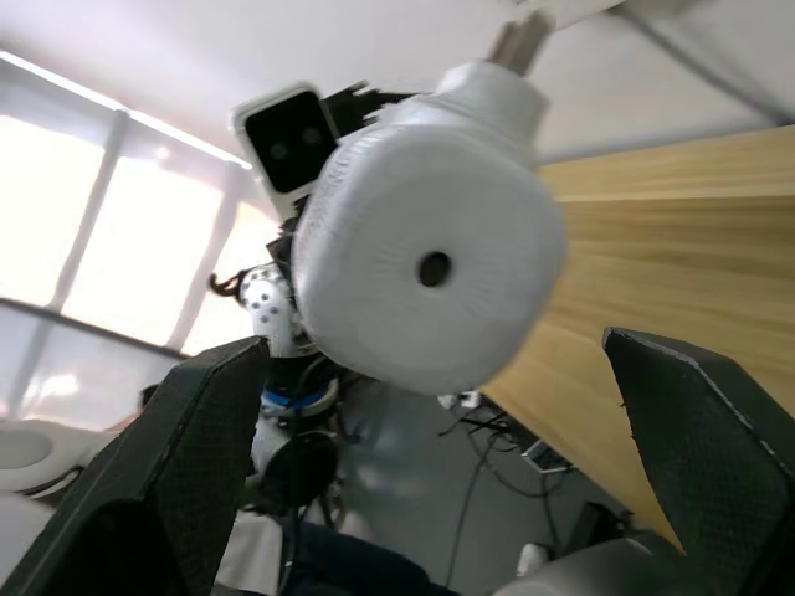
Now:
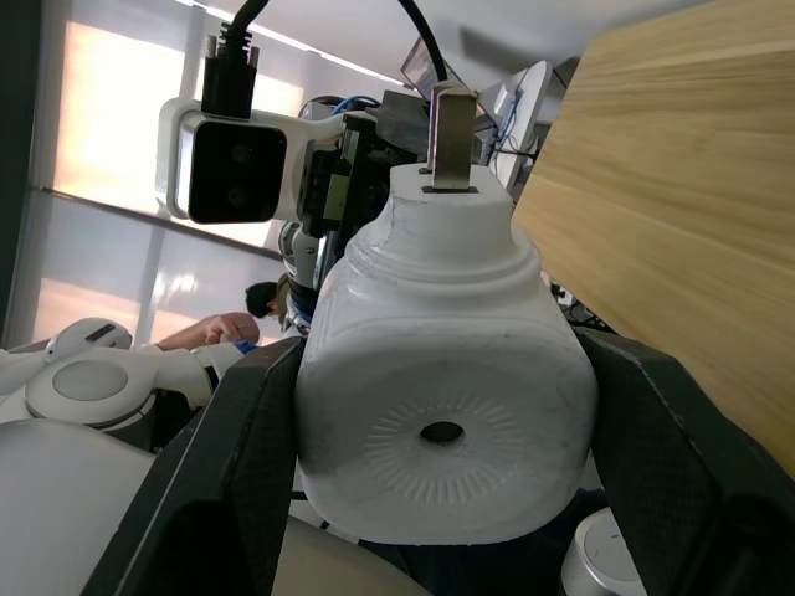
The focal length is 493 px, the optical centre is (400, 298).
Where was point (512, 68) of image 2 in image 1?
hidden
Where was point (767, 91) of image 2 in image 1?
[617, 227]
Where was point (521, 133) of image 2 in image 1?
hidden
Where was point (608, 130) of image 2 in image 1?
hidden
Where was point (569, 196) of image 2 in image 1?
hidden
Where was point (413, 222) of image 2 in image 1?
moved
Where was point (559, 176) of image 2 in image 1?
hidden
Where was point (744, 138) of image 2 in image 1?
[605, 260]
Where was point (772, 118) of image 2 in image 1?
[622, 247]
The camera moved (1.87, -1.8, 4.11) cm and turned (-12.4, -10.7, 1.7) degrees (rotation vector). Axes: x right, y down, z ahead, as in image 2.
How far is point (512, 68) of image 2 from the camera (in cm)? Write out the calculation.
Match in image 1: hidden, so can't triangulate
Estimated depth ≈ 103.9 cm
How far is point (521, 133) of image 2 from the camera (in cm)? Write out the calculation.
Match in image 1: hidden, so can't triangulate
Estimated depth ≈ 87.7 cm
